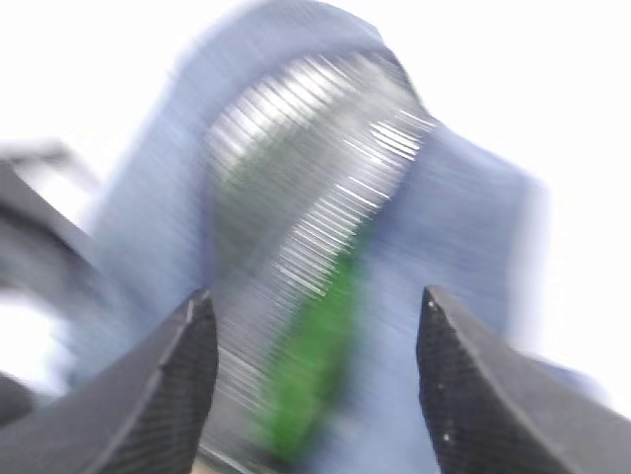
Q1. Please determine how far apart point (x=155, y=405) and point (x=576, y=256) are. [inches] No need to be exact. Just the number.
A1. 10

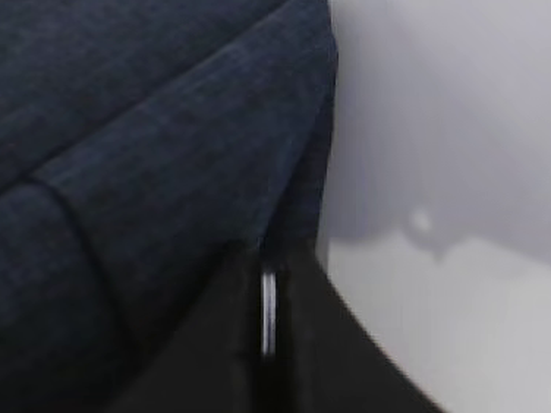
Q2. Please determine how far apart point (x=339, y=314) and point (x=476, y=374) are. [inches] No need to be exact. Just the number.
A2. 2

